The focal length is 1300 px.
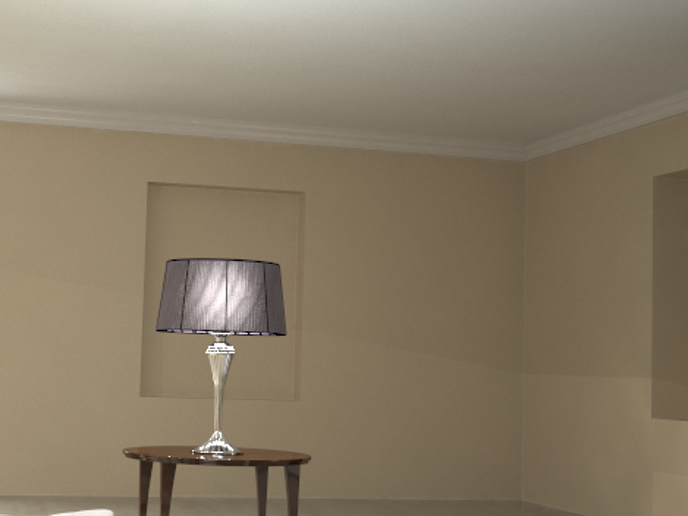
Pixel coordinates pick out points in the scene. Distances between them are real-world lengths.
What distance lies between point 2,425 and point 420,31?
3522 mm

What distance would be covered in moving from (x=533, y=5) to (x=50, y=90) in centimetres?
307

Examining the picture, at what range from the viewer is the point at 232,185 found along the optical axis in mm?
8184

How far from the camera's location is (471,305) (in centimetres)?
867

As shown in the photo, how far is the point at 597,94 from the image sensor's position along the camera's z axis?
7.30m

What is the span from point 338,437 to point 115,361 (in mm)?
1514

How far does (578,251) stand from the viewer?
8174 mm

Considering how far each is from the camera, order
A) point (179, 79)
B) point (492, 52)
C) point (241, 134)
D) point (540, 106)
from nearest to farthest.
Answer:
point (492, 52) < point (179, 79) < point (540, 106) < point (241, 134)

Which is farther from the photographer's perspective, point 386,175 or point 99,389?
point 386,175

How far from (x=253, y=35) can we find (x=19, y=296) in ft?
8.36

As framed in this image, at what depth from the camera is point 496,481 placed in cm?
864

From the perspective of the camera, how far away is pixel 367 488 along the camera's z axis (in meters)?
8.34

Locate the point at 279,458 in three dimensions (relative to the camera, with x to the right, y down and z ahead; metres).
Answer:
(-0.22, 0.69, 4.48)

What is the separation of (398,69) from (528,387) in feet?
9.22

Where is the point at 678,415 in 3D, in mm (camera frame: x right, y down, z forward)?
(1825, 868, 7397)

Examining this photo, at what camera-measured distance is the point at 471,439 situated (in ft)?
28.2

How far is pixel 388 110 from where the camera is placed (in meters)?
7.83

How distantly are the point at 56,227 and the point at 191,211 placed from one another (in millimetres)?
902

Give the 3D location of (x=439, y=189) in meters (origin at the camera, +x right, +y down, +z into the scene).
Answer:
(0.62, -0.45, 8.65)

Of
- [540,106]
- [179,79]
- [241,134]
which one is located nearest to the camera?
[179,79]

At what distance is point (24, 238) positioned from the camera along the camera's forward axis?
7.72 m

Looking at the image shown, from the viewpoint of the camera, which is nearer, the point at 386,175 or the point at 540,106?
the point at 540,106

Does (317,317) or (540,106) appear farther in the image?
(317,317)
